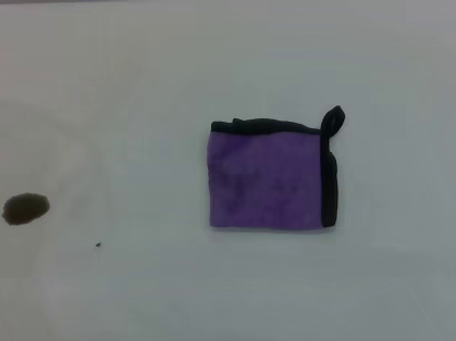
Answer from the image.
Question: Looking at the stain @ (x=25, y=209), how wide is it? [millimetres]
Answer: roughly 42 millimetres

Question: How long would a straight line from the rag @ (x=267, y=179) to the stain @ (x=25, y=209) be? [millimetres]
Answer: Straight line: 221 millimetres.

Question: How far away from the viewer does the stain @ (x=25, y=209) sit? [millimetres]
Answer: Around 605 millimetres.

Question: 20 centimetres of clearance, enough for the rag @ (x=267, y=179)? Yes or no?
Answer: Yes.

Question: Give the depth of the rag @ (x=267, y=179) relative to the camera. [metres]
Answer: About 0.602 metres.

